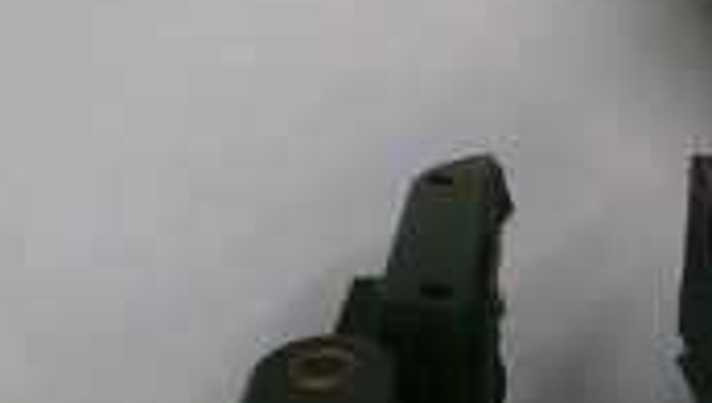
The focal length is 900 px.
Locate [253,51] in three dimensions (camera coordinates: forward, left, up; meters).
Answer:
(0.152, 0.016, 0.024)

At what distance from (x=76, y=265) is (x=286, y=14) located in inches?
2.02

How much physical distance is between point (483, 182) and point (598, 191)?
3.9 centimetres

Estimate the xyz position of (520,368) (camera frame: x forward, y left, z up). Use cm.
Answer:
(12.5, -2.3, -2.4)

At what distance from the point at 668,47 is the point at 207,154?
0.075 m

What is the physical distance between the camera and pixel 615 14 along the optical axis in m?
0.143

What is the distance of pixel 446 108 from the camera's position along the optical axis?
5.59 inches

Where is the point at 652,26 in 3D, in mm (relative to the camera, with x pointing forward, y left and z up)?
(141, -48, 29)

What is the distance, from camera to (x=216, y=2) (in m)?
0.157

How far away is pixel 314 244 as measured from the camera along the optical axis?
137mm

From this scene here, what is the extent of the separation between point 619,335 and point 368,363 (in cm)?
6.1

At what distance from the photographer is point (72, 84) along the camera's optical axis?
6.12 inches

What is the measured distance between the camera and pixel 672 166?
0.431ft

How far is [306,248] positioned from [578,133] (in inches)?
1.77

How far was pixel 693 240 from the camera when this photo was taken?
0.096m

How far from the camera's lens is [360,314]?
0.090 m

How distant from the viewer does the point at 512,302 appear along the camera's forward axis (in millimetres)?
128

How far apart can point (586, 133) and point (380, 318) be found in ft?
0.228
